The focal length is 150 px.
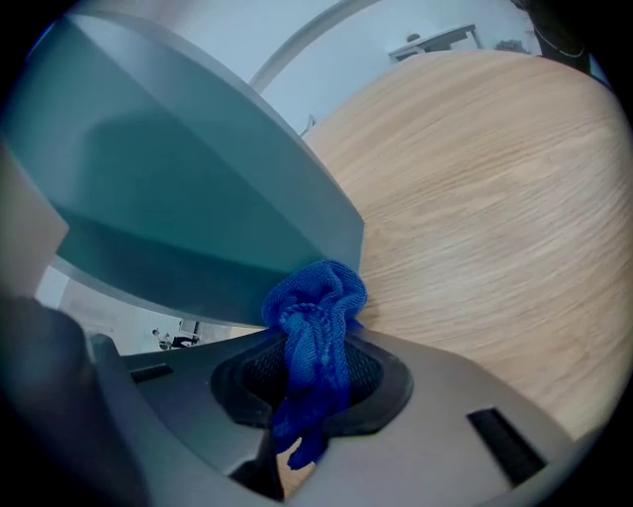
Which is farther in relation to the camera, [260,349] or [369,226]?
[369,226]

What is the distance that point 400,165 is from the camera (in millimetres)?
133

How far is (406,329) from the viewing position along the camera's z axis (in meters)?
0.092

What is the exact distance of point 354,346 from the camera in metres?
0.075

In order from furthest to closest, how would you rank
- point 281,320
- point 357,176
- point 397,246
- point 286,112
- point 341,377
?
point 286,112
point 357,176
point 397,246
point 281,320
point 341,377

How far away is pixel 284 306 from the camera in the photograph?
9.6 centimetres

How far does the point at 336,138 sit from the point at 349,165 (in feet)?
0.576

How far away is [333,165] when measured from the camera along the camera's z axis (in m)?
0.246

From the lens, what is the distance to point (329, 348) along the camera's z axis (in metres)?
0.074

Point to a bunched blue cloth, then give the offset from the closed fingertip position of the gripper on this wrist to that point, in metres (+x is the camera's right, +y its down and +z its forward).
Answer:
[314,317], offset (0.007, -0.014, -0.021)

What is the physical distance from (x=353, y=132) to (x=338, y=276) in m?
0.310

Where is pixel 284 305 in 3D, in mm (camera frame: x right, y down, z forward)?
(-20, 36, 97)

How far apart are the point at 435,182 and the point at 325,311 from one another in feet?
0.448

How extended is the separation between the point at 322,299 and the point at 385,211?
9.6 cm

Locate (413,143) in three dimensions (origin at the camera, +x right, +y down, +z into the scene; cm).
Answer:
(11.4, -12.3, 13.0)

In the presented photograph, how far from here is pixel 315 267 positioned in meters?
0.099

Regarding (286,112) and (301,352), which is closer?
(301,352)

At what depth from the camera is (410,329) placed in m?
0.090
